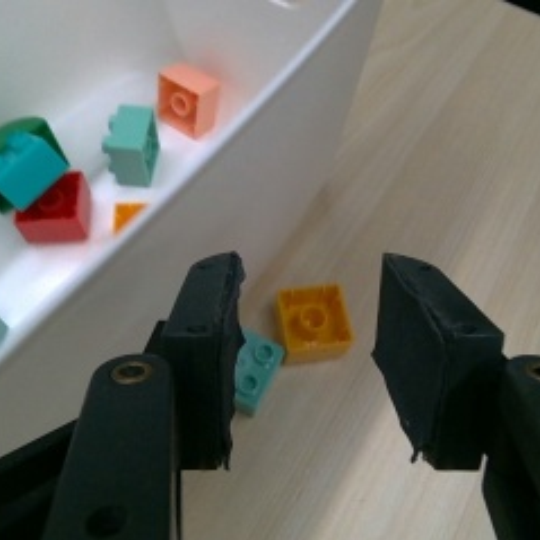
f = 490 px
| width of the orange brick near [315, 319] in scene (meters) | 0.035 |
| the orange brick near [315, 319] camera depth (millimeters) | 241 |
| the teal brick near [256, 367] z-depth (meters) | 0.223 |
